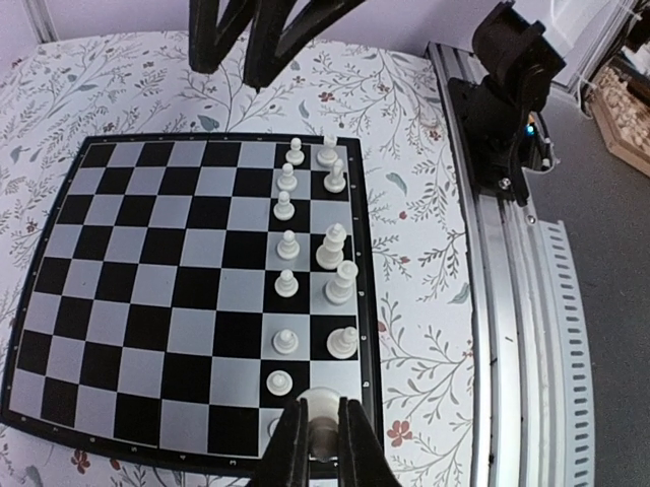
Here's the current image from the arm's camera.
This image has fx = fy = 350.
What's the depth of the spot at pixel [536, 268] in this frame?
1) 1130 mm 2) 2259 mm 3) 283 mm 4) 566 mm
3)
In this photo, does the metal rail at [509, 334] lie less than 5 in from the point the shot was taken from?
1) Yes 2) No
2)
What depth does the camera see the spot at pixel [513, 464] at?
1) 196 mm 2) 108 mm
1)
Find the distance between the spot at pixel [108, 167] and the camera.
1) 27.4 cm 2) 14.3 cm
1)
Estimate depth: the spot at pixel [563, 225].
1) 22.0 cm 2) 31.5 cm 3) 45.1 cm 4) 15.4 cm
2)
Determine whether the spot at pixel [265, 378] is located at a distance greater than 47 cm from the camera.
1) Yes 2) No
2)
